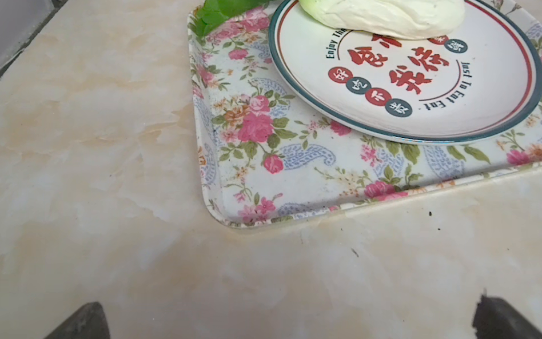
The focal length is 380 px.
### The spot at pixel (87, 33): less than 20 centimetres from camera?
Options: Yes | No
No

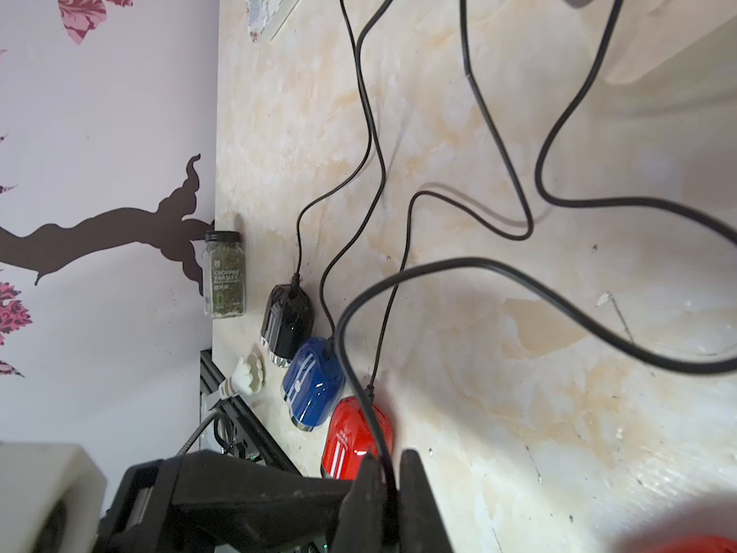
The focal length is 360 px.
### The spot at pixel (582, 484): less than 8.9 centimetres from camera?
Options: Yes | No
No

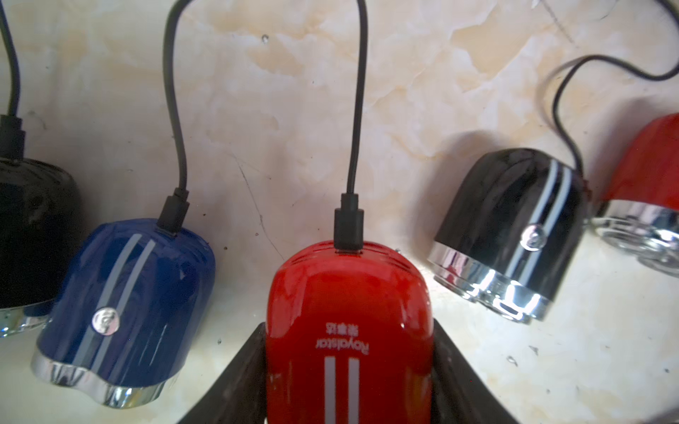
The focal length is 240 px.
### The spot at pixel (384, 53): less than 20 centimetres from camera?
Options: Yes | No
Yes

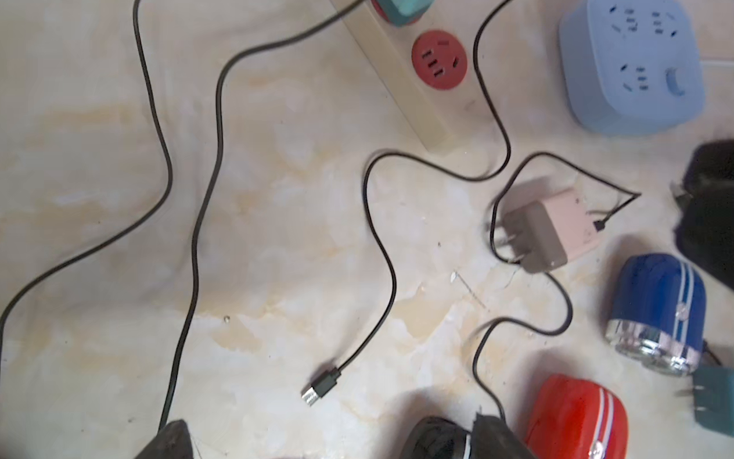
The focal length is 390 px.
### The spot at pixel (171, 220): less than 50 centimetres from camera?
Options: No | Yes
Yes

